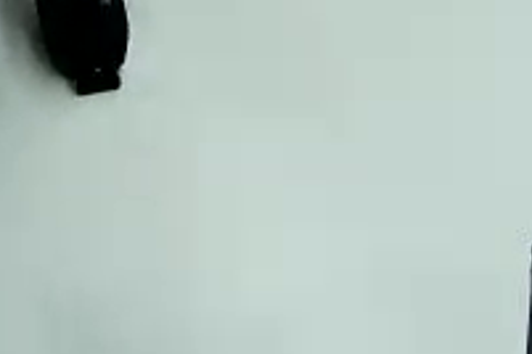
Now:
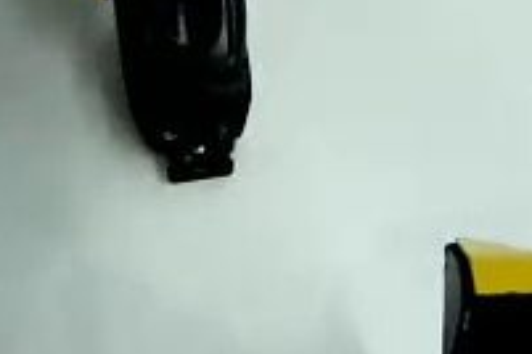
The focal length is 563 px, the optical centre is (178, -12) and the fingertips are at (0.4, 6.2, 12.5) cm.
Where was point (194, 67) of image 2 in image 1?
[90, 14]
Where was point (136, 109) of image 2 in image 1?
[57, 50]
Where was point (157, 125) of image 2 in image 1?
[71, 58]
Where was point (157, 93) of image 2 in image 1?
[70, 34]
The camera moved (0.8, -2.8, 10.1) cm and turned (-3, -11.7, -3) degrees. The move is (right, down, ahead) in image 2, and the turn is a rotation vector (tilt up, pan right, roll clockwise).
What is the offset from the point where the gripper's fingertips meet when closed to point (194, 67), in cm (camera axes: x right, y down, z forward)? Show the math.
Match in image 1: (90, 14)
Lens distortion: small
Without the rotation = (90, 14) rotated by (3, 11.7, 3) degrees = (205, -17)
Shift in y = -17 − 67 = -84 px
Pixels from centre = -17 − (-12) = -5 px
Depth = (focal length × move down − pixels from centre × move ahead) ÷ shift = (563 × (-2.8) − (-5) × 10.1) ÷ (-84) = (-1576.4 − (-50.5)) ÷ (-84) = -1525.9 ÷ (-84) = 18.2 cm
Right of the camera = (x − centre x) × depth ÷ focal length = (194 − 178) × 18.2 ÷ 563 = 0.5 cm
Down from the camera = (y − centre y) × depth ÷ focal length = (67 − (-12)) × 18.2 ÷ 563 = 2.6 cm
From the fingertips = (right, down, depth) − fingertips = (0.5, 2.6, 18.2) − (0.4, 6.2, 12.5) = (0.1, -3.6, 5.7) cm
Would the fingertips close on that exact spot? no
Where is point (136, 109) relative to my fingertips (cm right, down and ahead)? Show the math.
Match in image 1: (57, 50)
Lens distortion: small
Without the rotation = (57, 50) rotated by (3, 11.7, 3) degrees = (172, 16)
Shift in y = 16 − 109 = -93 px
Pixels from centre = 16 − (-12) = 28 px
Depth = (focal length × move down − pixels from centre × move ahead) ÷ shift = (563 × (-2.8) − 28 × 10.1) ÷ (-93) = (-1576.4 − 282.8) ÷ (-93) = -1859.2 ÷ (-93) = 20.0 cm
Right of the camera = (x − centre x) × depth ÷ focal length = (136 − 178) × 20.0 ÷ 563 = -1.5 cm
Down from the camera = (y − centre y) × depth ÷ focal length = (109 − (-12)) × 20.0 ÷ 563 = 4.3 cm
From the fingertips = (right, down, depth) − fingertips = (-1.5, 4.3, 20.0) − (0.4, 6.2, 12.5) = (-1.9, -1.9, 7.5) cm
Would the fingertips close on that exact spot? no
